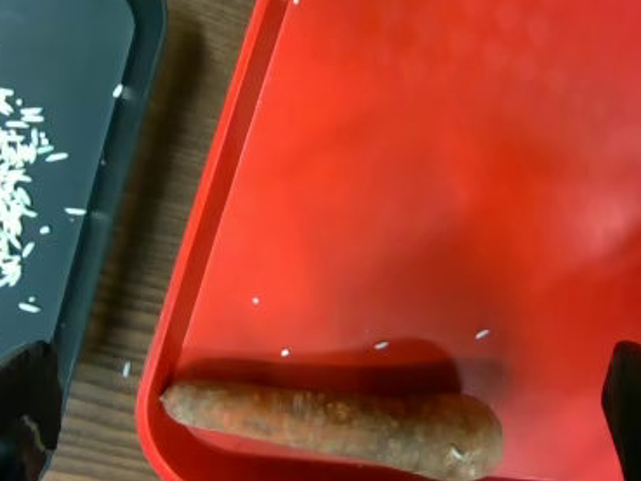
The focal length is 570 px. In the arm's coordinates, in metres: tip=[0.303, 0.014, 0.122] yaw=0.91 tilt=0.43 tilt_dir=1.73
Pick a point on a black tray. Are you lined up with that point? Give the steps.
Black tray: at (70, 28)
Spot straight below the gripper: (231, 210)
Gap right in the picture ≈ -0.054 m
Gap up in the picture ≈ 0.068 m
Picture right, in the arm's axes = (cos(yaw), sin(yaw)) = (cos(0.91), sin(0.91)) = (0.614, 0.790)
Picture up, in the arm's axes = (-sin(yaw), cos(yaw)) = (-0.790, 0.614)
Move = gap right × picture right + gap up × picture up = -0.054 × (0.614, 0.790) + 0.068 × (-0.790, 0.614) = (-0.087, -0.001) m
Target = tip + move = (0.303, 0.014) + (-0.087, -0.001) = (0.216, 0.013) m
Length of the move = √((-0.087)² + (-0.001)²) = 0.087 m
Lined up (within 0.02 m)? 0.087 ≥ 0.02, so no
